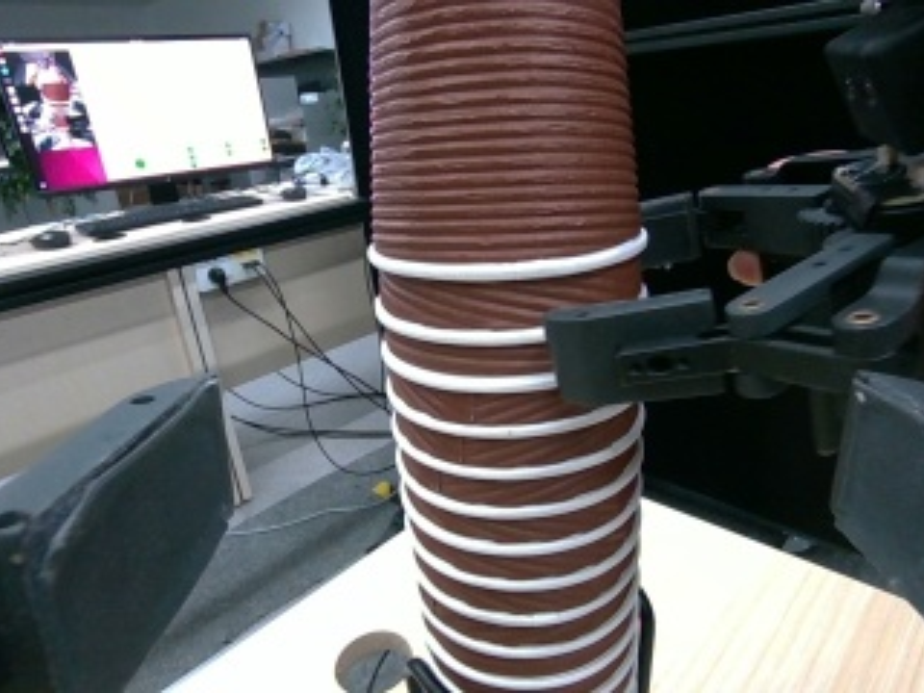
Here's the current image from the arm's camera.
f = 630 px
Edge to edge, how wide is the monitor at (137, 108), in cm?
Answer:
Probably around 35.4 cm.
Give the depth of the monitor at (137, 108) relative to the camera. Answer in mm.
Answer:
It's 1580 mm away.
